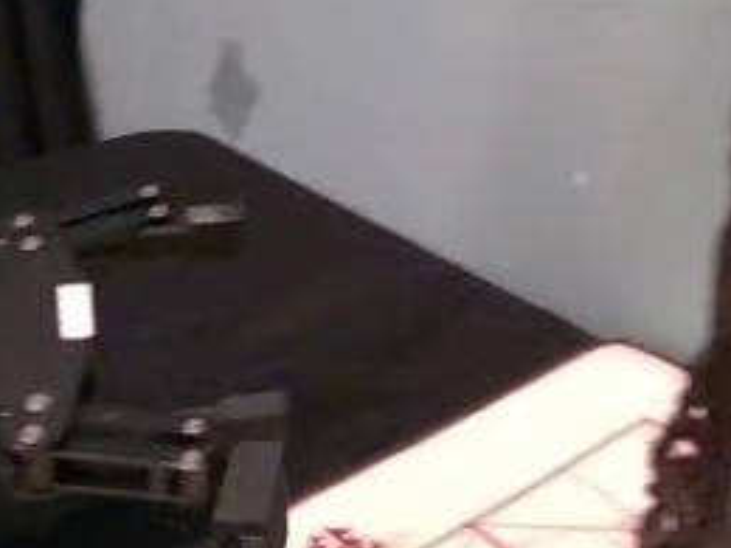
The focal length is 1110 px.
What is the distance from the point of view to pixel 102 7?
0.913m

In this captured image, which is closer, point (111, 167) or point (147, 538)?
point (147, 538)

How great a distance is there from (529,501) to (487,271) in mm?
197

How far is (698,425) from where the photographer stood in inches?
14.08

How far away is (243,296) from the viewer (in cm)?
60.1

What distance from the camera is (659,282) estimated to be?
1.701 feet

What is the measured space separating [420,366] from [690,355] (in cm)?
12.7

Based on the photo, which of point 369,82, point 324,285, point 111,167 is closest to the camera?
point 324,285

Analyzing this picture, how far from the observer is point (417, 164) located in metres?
0.641

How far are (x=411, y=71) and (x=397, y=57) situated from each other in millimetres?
13

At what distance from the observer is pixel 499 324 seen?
0.561m

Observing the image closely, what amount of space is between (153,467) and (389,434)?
191 millimetres

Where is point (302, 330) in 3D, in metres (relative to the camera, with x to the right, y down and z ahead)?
(-0.031, 0.027, 0.569)

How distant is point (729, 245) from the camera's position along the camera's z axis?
336mm

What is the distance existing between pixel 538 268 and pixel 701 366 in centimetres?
23.6

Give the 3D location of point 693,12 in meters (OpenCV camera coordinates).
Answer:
(0.138, -0.110, 0.449)

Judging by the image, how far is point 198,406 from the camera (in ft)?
1.697

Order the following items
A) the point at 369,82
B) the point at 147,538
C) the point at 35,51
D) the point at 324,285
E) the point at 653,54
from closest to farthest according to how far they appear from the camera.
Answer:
the point at 147,538
the point at 653,54
the point at 324,285
the point at 369,82
the point at 35,51

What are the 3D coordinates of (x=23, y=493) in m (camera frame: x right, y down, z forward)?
(-0.092, 0.059, 0.320)

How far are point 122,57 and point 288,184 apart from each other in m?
0.261

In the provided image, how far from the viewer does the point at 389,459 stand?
18.65 inches

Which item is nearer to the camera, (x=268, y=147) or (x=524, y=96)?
(x=524, y=96)
